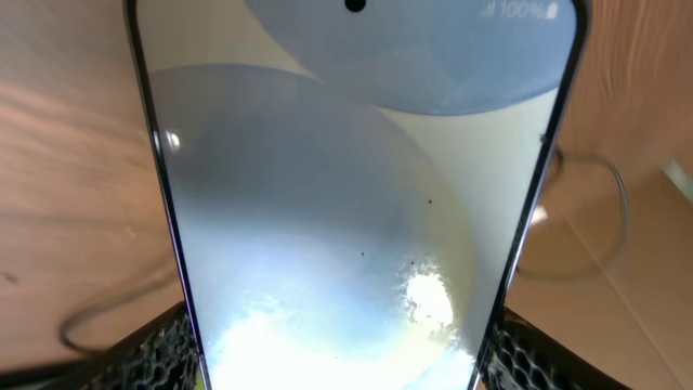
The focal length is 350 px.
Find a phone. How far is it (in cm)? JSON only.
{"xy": [354, 115], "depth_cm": 6.3}
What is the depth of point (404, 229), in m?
0.073
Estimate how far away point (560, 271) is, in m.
0.857
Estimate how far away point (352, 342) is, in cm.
8.8
